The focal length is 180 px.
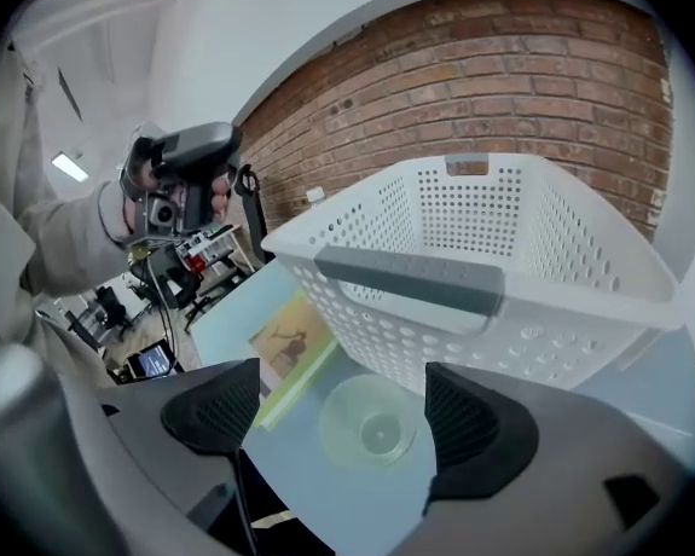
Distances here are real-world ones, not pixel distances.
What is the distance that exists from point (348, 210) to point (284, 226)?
0.094m

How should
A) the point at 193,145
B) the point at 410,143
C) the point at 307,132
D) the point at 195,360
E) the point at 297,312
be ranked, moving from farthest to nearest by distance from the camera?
the point at 195,360 > the point at 307,132 > the point at 410,143 > the point at 297,312 > the point at 193,145

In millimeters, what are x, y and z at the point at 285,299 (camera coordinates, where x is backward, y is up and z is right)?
(-450, -55, -158)

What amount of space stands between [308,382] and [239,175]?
3.507ft

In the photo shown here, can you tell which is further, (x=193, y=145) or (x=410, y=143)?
(x=410, y=143)

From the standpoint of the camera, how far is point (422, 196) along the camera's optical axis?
13.89 inches

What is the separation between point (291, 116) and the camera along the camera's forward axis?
0.661 meters

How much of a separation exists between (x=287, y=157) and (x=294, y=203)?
0.286 m

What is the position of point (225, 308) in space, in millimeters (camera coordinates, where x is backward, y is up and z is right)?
(-487, -97, -372)

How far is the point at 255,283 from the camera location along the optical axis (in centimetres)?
55.6

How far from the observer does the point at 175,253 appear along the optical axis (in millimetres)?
1486

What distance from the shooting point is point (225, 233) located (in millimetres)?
1717

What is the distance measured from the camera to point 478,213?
301 mm

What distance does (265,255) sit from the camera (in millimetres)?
990

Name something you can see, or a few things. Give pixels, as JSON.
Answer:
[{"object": "grey handle bar", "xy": [409, 281]}, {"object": "pale blue desk", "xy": [326, 490]}, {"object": "clear cup", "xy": [376, 428]}]

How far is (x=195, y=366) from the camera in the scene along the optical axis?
1311 millimetres

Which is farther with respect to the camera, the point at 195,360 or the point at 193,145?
the point at 195,360

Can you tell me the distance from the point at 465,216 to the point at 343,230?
26.7 cm
